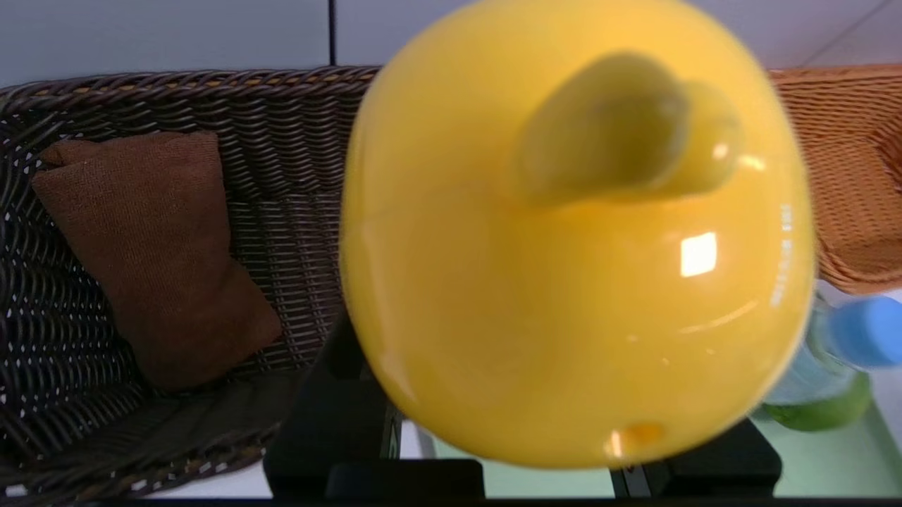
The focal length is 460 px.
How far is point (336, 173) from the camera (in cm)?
32.9
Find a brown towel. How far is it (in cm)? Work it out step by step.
Location: (132, 196)
Endpoints: (111, 140), (242, 360)
Size in pixels = √((242 - 111)² + (360 - 140)²) = 256 px
Actual size ≈ 13.3 cm
Distance from the camera = focal length × actual size / size in pixels = 460 × 13.3 / 256 = 23.9 cm
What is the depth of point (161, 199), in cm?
22.7
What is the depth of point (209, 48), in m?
0.239
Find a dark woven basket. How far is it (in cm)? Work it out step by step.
Location: (104, 439)
Endpoints: (188, 72), (188, 481)
Size in pixels = 481 - 72 = 409 px
Actual size ≈ 20.5 cm
Distance from the camera = focal length × actual size / size in pixels = 460 × 20.5 / 409 = 23.1 cm
